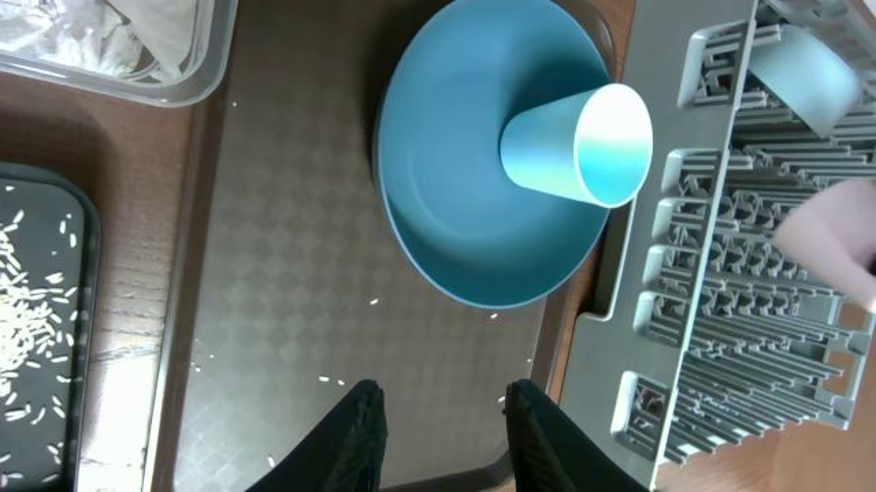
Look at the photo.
[INFO] horizontal and vertical gripper correction for the light-blue cup at (552,145): 0.069 m to the right, 0.007 m up
[INFO] sideways alignment to the plate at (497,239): 0.044 m to the right
[INFO] TCP to the plate along tool axis: 0.241 m
[INFO] gripper advance to level with the light-blue cup at (552,145): 0.204 m
